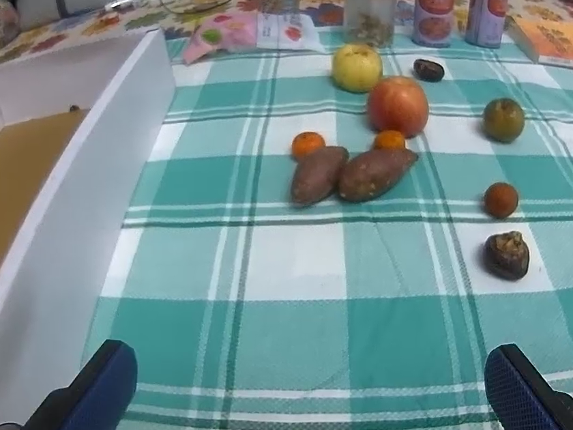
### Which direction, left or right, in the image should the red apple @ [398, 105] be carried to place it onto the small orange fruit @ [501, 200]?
right

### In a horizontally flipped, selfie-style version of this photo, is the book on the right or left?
left

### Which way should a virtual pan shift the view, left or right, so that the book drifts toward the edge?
left

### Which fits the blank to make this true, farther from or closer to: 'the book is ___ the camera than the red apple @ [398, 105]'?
farther from

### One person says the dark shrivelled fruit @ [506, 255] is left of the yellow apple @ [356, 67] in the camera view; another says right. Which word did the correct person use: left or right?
right

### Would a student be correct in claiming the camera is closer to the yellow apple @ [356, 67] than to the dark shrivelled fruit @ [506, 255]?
no

